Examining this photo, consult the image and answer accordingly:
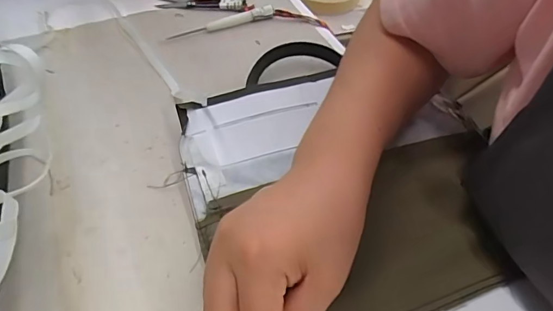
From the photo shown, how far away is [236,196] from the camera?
1.002ft

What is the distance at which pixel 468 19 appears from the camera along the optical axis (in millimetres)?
257

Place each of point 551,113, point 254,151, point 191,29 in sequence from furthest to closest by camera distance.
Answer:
point 191,29, point 254,151, point 551,113

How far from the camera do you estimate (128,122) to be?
358 mm

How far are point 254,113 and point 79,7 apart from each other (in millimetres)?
285

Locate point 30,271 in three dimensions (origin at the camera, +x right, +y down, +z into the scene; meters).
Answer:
(-0.159, 0.074, 0.265)

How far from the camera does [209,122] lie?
34.2cm

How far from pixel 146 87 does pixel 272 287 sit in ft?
0.835

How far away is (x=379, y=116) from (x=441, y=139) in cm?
9.9

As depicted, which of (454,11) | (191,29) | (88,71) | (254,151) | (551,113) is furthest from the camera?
(191,29)

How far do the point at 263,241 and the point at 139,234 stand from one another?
0.398ft

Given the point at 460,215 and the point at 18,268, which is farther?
the point at 460,215

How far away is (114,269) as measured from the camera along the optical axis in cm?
27.2

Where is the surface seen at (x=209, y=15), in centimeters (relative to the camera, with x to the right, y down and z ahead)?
(-7.4, -15.5, 45.6)

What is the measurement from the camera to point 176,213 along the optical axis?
302 mm

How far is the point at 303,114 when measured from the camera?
352mm

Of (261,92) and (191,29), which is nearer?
(261,92)

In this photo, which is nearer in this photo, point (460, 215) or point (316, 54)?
point (460, 215)

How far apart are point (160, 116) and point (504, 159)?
0.263 m

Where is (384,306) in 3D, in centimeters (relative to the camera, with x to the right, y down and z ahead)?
(6.5, 9.1, 25.8)

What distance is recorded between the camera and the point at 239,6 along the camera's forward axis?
46.4cm

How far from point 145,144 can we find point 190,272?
0.404ft

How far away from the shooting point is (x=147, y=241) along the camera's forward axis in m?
0.285
